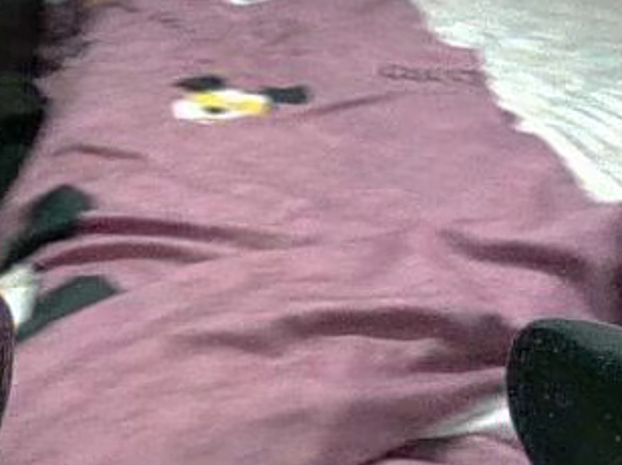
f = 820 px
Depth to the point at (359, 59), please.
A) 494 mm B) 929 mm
B)
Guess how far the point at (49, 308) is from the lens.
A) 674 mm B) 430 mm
B)
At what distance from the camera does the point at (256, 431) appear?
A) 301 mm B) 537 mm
A)
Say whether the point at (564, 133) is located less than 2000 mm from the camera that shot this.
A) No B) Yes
B)
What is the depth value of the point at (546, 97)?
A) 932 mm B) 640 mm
A)
